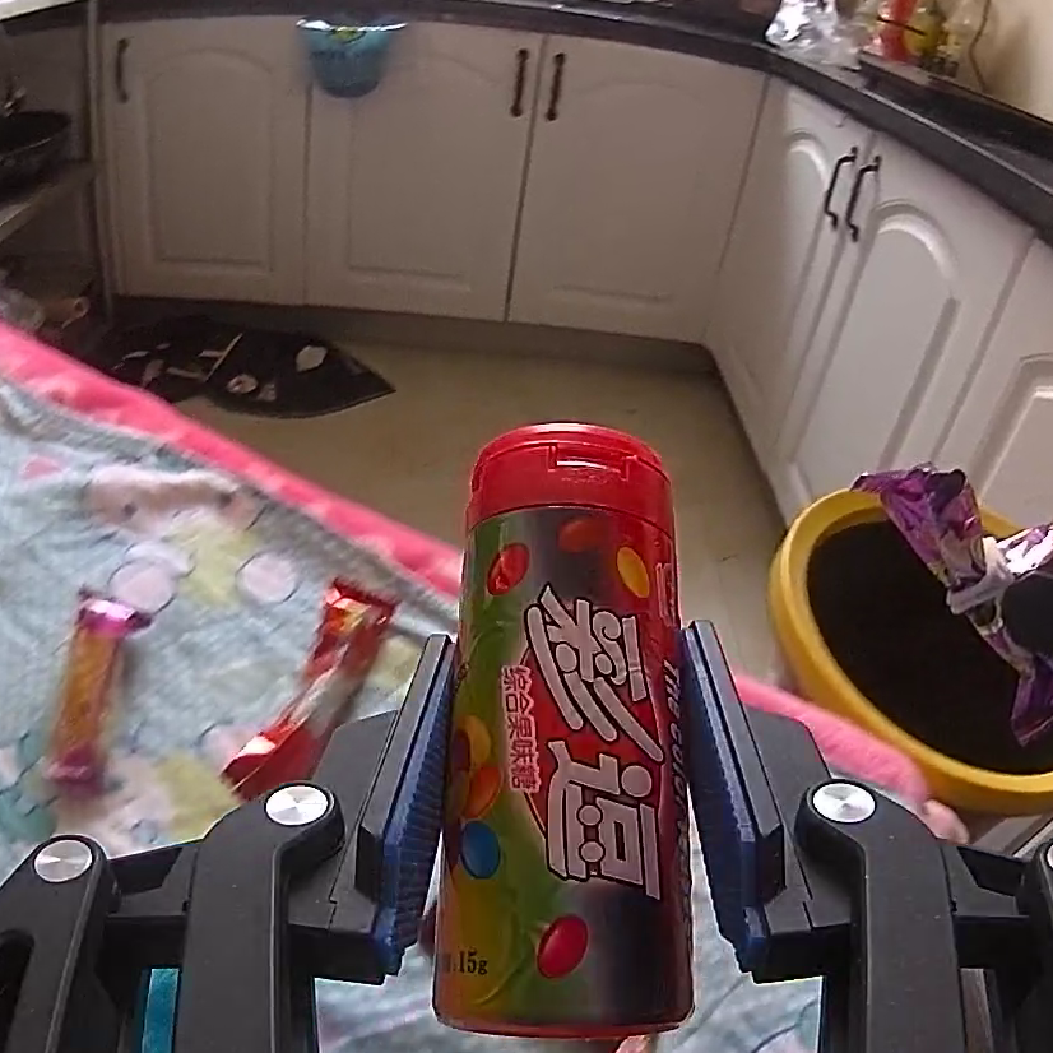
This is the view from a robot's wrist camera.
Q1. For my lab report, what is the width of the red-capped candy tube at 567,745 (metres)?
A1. 0.031 m.

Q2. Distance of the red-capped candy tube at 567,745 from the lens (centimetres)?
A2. 9.5 cm.

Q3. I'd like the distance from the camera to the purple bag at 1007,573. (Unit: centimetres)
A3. 16.5 cm.

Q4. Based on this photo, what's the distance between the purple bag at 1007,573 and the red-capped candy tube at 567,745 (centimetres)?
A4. 12.8 cm.

